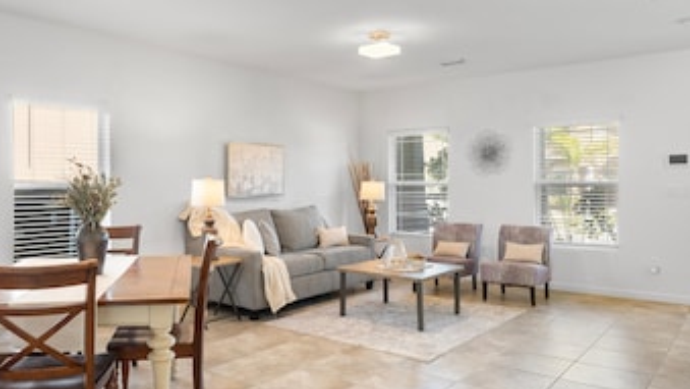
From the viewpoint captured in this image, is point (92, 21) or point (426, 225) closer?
point (92, 21)

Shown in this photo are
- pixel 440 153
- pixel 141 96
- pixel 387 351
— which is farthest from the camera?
pixel 440 153

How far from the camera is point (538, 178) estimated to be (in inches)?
268

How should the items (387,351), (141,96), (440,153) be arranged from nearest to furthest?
1. (387,351)
2. (141,96)
3. (440,153)

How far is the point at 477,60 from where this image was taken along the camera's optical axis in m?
6.17

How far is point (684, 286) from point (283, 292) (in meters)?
4.01

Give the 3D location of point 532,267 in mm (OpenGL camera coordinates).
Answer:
(1842, -732, -5899)

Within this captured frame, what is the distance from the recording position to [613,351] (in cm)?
432

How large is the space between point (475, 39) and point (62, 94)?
12.1 feet

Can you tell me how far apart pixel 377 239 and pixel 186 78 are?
9.59 feet

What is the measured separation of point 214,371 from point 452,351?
1727 millimetres

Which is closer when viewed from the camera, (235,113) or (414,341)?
(414,341)

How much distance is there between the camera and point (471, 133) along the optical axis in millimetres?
7227

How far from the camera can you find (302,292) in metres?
5.49

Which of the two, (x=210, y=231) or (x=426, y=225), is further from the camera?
(x=426, y=225)

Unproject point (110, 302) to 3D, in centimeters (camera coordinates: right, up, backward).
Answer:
(-95, -44, -216)

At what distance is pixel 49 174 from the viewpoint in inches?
170

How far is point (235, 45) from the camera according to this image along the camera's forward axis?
17.0 feet

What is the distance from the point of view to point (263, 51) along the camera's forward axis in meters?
5.49

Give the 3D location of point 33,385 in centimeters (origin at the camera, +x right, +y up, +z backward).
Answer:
(-122, -75, -205)

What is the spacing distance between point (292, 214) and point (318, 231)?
0.45 metres

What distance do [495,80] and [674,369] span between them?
399cm

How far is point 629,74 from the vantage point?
623cm
